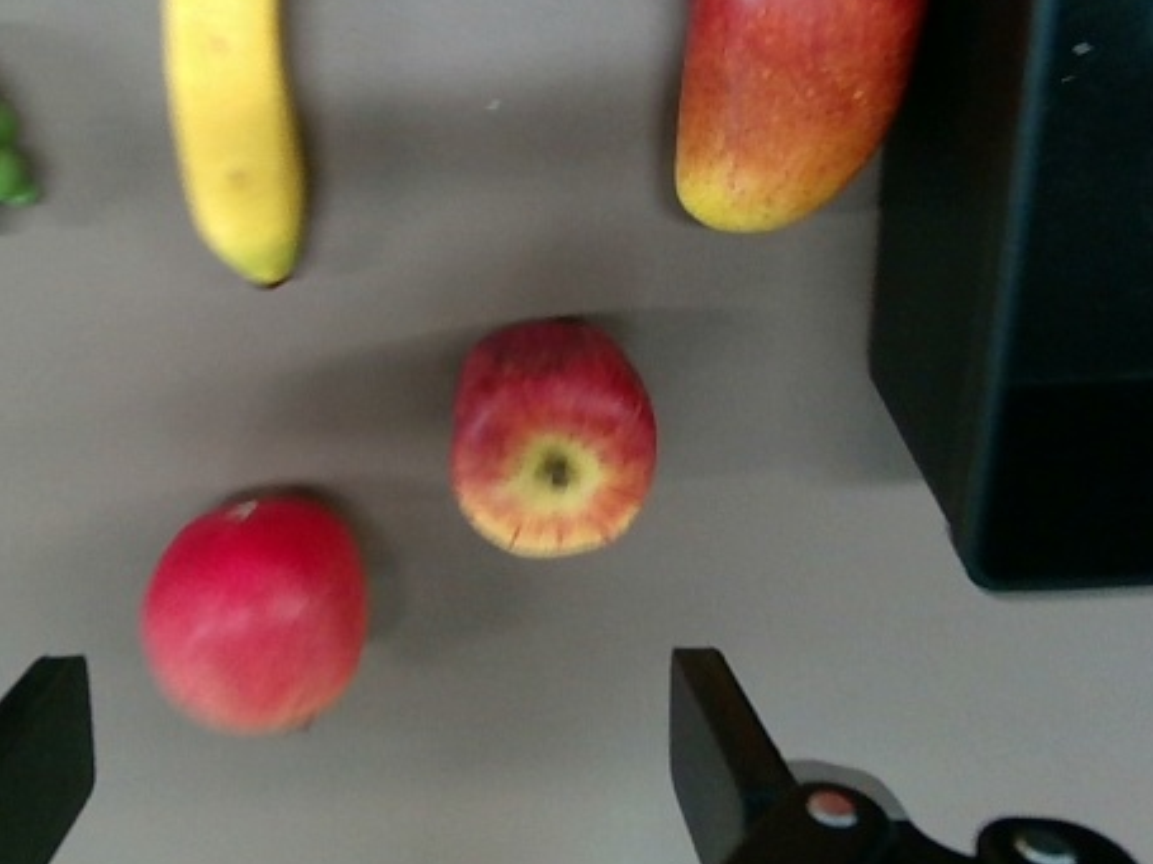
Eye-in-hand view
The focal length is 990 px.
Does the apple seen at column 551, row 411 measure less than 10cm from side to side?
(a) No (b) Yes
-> b
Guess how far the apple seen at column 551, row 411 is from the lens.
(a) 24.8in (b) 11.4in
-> b
